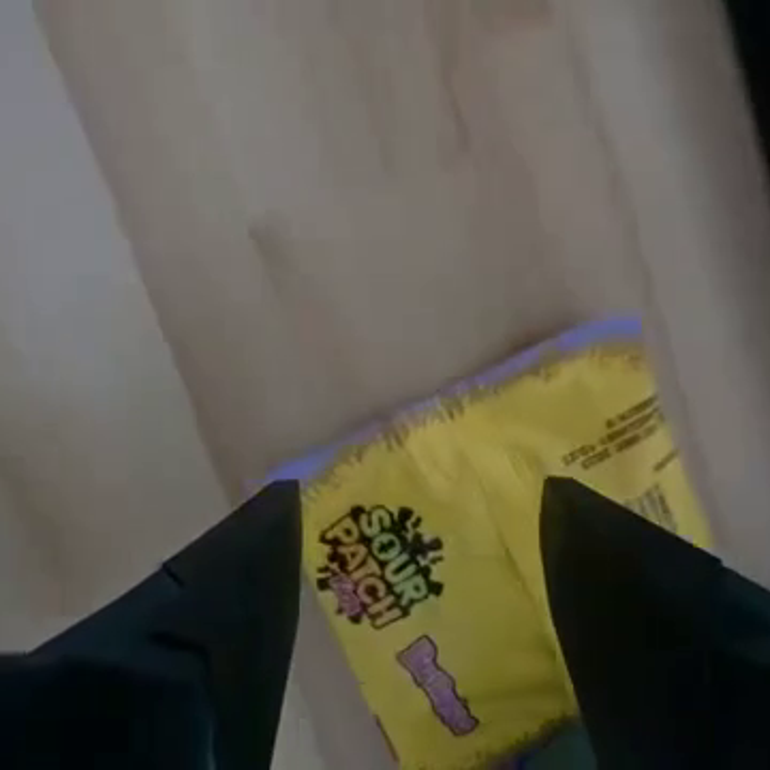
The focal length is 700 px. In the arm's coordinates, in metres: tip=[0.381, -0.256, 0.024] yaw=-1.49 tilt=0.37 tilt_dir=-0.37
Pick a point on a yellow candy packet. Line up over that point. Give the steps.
Yellow candy packet: pixel (422, 495)
Spot straight below the gripper: (381, 488)
Gap right in the image ≈ 0.008 m
Gap up in the image ≈ -0.002 m
Image right, in the arm's axes = (cos(yaw), sin(yaw)) = (cos(-1.49), sin(-1.49)) = (0.081, -0.997)
Image up, in the arm's axes = (-sin(yaw), cos(yaw)) = (0.997, 0.081)
Move = gap right × image right + gap up × image up = 0.008 × (0.081, -0.997) + (-0.002) × (0.997, 0.081) = (-0.001, -0.008) m
Goal = tip + move = (0.381, -0.256) + (-0.001, -0.008) = (0.380, -0.264) m
Distance to move = √((-0.001)² + (-0.008)²) = 0.008 m
Lined up already (within 0.02 m)? 0.008 < 0.02, so yes
